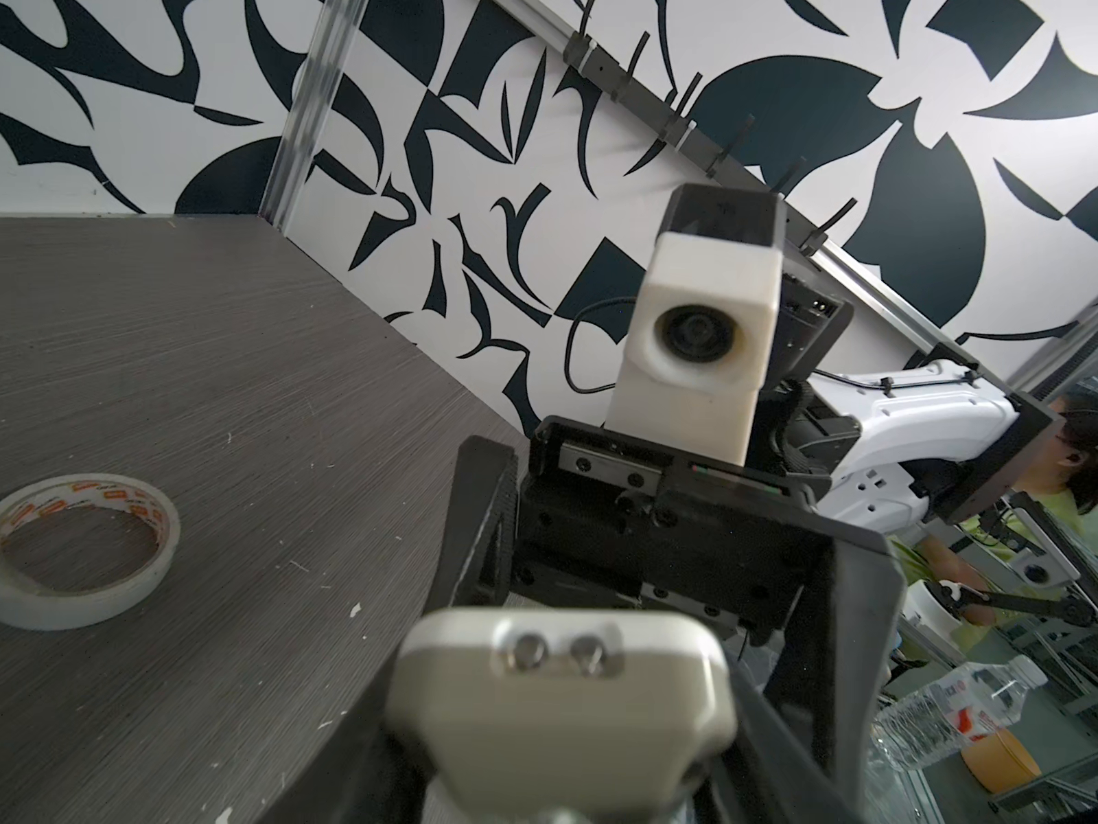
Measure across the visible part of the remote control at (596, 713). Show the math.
Actual span ~ 4.7 cm
Opposite edges: (385, 710), (735, 716)
Span in the image = sqrt((735 - 385)**2 + (716 - 710)**2) = 350 px
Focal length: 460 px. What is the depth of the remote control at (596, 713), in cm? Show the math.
Distance = focal length * actual span / span in the image = 460 * 4.7 / 350 = 6.2 cm
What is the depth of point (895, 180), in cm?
56.2
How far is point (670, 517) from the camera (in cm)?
15.1
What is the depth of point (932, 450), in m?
0.329
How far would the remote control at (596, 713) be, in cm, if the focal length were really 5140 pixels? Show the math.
Distance = focal length * actual span / span in the image = 5140 * 4.7 / 350 = 69.0 cm
